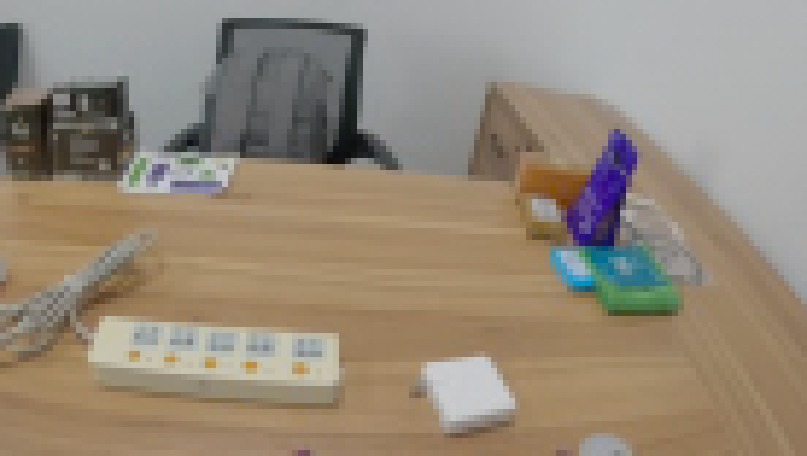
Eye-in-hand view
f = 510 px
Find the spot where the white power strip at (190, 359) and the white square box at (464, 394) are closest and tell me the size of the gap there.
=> 8.9 cm
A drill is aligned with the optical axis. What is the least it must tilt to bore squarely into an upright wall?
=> 32 deg
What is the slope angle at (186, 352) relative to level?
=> 2 deg
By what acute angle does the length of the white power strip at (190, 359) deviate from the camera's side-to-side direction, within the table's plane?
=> 6 deg
